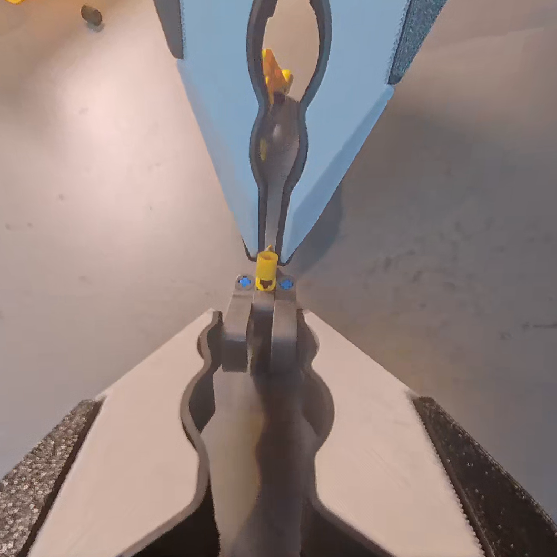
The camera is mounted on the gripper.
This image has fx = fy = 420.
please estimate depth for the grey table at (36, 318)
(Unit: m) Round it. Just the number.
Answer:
0.18
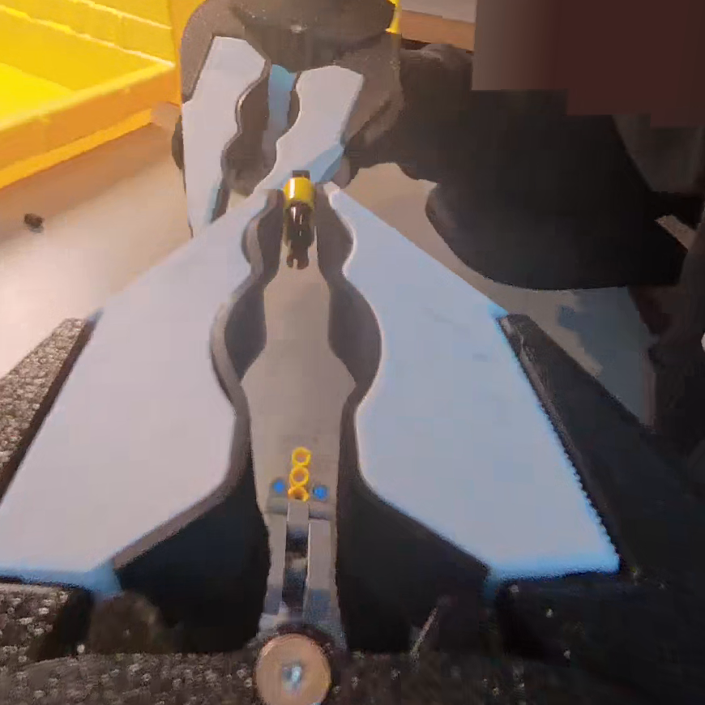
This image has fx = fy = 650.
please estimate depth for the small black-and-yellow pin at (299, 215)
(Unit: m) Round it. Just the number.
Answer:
0.14
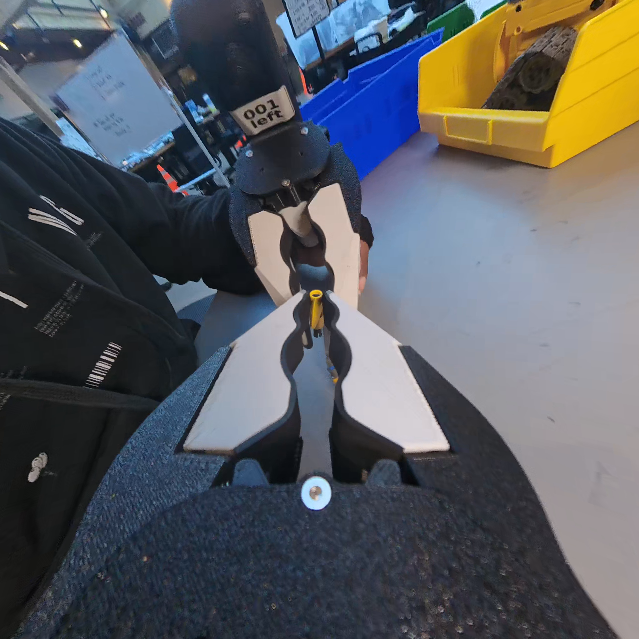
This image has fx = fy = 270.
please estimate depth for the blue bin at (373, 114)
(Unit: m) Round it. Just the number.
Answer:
0.39
